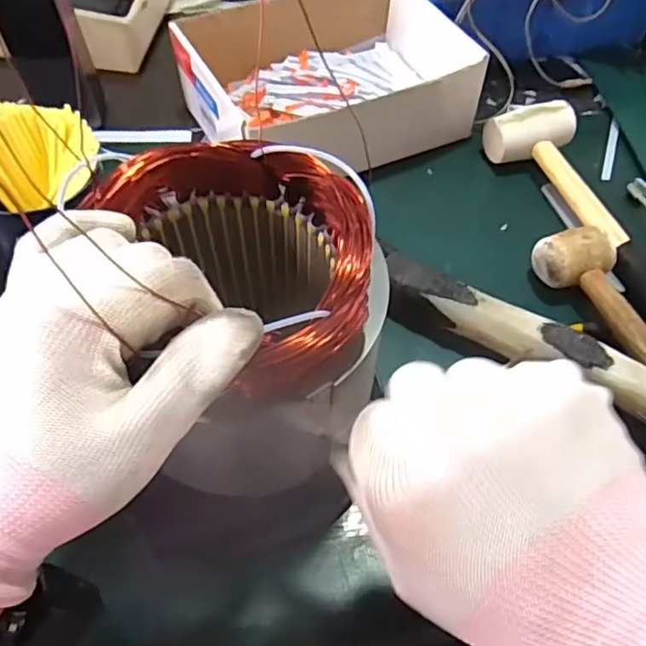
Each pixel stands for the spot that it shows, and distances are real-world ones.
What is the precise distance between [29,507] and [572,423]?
183 mm

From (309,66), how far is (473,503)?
547mm

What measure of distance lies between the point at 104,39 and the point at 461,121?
357 mm

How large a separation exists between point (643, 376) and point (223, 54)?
498 millimetres

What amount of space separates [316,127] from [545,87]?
0.307 metres

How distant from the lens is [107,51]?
612 mm

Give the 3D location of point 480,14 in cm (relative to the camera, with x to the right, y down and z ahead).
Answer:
(16.7, -31.5, 61.5)

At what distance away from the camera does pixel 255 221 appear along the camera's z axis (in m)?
0.335

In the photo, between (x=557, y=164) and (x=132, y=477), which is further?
(x=557, y=164)

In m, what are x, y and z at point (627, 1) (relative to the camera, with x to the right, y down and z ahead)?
(0.330, -0.341, 0.627)

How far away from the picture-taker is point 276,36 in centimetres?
62.3

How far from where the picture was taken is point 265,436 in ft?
1.083

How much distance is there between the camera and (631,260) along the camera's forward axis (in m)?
0.468

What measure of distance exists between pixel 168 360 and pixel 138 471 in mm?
42

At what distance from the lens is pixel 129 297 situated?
210mm

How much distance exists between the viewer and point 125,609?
336 mm

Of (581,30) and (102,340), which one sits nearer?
(102,340)

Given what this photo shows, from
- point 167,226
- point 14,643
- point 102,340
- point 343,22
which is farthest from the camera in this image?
point 343,22

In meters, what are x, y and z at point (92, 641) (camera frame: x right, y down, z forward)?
(-0.135, 0.190, 0.331)

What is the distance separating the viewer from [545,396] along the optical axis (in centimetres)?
17.7

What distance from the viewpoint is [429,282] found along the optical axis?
433 millimetres

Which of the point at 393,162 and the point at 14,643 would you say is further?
the point at 393,162

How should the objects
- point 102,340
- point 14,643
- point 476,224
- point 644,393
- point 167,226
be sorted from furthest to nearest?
point 476,224 → point 644,393 → point 167,226 → point 14,643 → point 102,340
